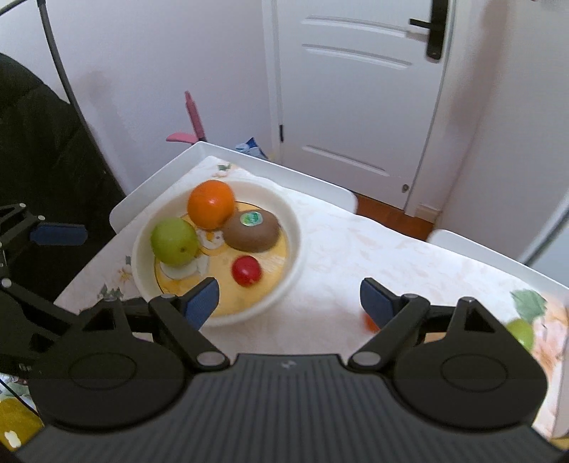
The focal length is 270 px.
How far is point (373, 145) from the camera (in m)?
1.19
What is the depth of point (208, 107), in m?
0.97
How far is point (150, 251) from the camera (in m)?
0.29
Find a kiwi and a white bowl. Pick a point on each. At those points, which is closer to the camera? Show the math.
Kiwi: at (251, 230), depth ≈ 27.9 cm
White bowl: at (248, 192), depth ≈ 34.6 cm
Depths: 27.9 < 34.6
Closer to the camera: kiwi
